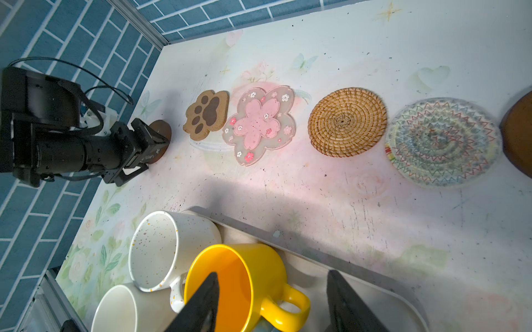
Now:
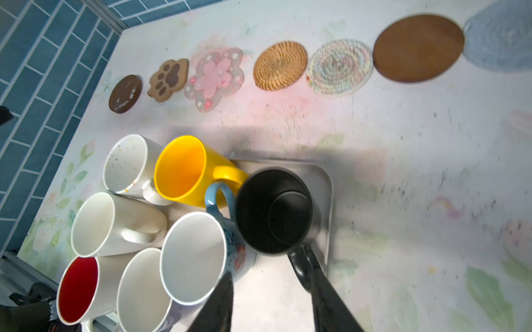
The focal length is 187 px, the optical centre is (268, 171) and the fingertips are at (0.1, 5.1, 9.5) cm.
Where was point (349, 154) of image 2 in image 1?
[456, 289]
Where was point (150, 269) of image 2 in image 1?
out of view
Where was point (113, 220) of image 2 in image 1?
[136, 326]
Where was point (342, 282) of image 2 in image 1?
out of view
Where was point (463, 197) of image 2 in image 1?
out of view
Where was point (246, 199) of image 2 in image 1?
out of view
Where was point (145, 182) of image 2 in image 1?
[174, 279]
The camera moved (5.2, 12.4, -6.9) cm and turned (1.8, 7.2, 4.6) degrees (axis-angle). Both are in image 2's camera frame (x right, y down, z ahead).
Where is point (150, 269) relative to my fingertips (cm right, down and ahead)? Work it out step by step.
Match in image 1: out of view, so can't triangulate
Estimated depth ≈ 24.6 cm
Right of the camera ≈ -15.5 cm
Down from the camera ≈ 12.0 cm
Offset = (right, down, depth) - fingertips = (-15.5, 12.0, 24.6) - (0.1, 5.1, 9.5) = (-15.6, 6.9, 15.1) cm
Between the fingers? no
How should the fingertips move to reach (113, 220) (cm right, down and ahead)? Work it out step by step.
Match in image 1: (136, 326)
Lens distortion: small
Without the rotation = (136, 326) rotated by (-1.8, -7.2, -4.6) degrees = (108, 366)
Shift in y = 366 - 220 = 146 px
Pixels from centre = 366 - 171 = 195 px
Depth = (focal length · move down - pixels from centre · move ahead) / shift = (187 · 12.4 - 195 · (-6.9)) / 146 = (2318.8 - (-1345.5)) / 146 = 3664.3 / 146 = 25.1 cm
Right of the camera ≈ -20.9 cm
Down from the camera ≈ 6.1 cm
Offset = (right, down, depth) - fingertips = (-20.9, 6.1, 25.1) - (0.1, 5.1, 9.5) = (-21.0, 1.0, 15.6) cm
Between the fingers? no
